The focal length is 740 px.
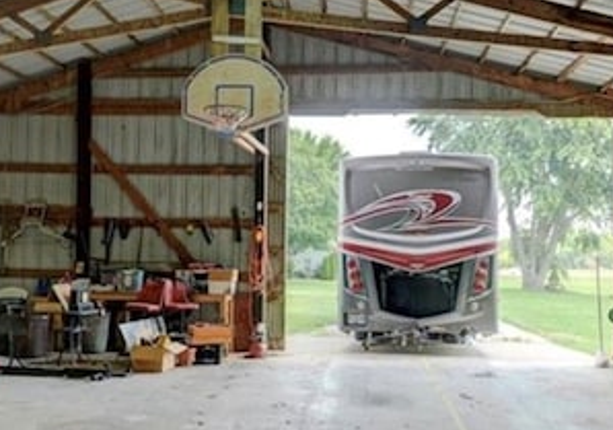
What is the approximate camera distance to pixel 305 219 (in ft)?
119

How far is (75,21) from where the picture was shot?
11.0 m

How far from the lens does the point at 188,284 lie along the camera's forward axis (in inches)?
428

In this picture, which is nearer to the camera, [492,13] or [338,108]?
[492,13]

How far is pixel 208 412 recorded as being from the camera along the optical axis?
6340mm

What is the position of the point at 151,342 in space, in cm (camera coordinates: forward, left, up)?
(912, 195, -160)

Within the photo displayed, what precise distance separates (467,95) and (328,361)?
474 cm

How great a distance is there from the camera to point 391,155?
10.9 meters

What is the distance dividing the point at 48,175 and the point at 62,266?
1511 mm

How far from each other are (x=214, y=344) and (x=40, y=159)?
477 centimetres

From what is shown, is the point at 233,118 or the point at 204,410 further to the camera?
the point at 233,118

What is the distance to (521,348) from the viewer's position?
11525mm

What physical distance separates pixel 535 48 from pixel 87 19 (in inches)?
244

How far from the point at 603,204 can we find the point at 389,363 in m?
18.6

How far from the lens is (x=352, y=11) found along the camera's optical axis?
11434 millimetres

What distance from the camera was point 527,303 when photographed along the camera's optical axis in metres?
22.5

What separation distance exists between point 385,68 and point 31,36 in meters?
5.28

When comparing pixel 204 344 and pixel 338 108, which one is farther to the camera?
pixel 338 108

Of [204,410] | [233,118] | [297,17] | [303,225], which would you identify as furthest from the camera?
[303,225]

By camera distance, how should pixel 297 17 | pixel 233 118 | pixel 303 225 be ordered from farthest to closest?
pixel 303 225, pixel 297 17, pixel 233 118

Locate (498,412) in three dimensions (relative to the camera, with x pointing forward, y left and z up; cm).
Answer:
(652, -171, -176)

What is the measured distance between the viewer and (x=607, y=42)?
9341 millimetres

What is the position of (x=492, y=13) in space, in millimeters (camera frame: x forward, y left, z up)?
(9804, -2324, 2488)
